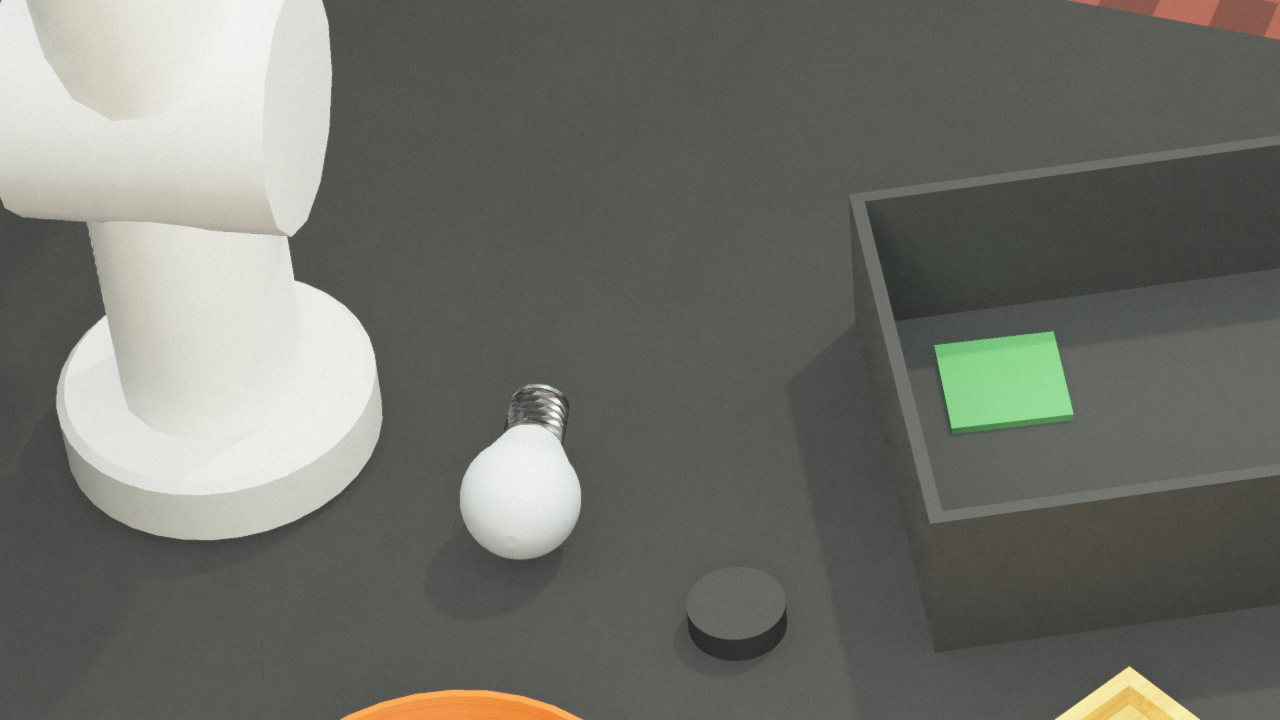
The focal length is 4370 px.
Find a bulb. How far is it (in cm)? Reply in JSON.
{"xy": [524, 480], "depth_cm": 179.4}
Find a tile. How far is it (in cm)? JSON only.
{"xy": [1003, 382], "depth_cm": 187.5}
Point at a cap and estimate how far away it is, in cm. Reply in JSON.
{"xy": [736, 613], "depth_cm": 177.8}
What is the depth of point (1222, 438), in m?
1.846
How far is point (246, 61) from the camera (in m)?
1.708
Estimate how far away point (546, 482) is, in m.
1.796
